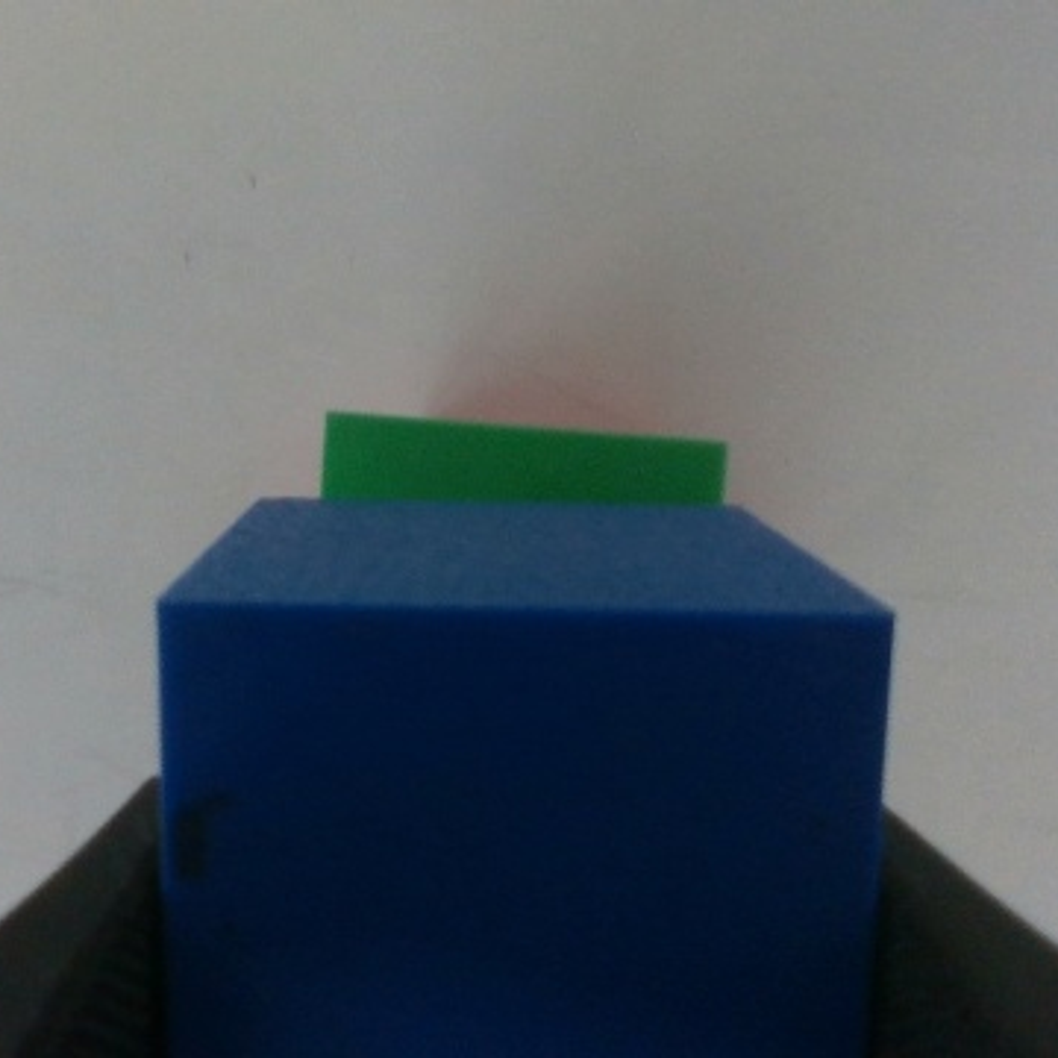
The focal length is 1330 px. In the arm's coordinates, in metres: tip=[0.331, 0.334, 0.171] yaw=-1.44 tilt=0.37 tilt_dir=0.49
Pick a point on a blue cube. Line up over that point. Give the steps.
Blue cube: pixel (527, 709)
Spot straight below the gripper: (501, 880)
Error right in the picture ≈ 0.003 m
Error up in the picture ≈ 0.018 m
Picture right, in the arm's axes = (cos(yaw), sin(yaw)) = (cos(-1.44), sin(-1.44)) = (0.130, -0.991)
Picture up, in the arm's axes = (-sin(yaw), cos(yaw)) = (0.991, 0.130)
Move = error right × picture right + error up × picture up = 0.003 × (0.130, -0.991) + 0.018 × (0.991, 0.130) = (0.018, -0.001) m
Goal = tip + move = (0.331, 0.334) + (0.018, -0.001) = (0.349, 0.333) m
Length of the move = √(0.018² + (-0.001)²) = 0.018 m
Lined up already (within 0.02 m)? 0.018 < 0.02, so yes
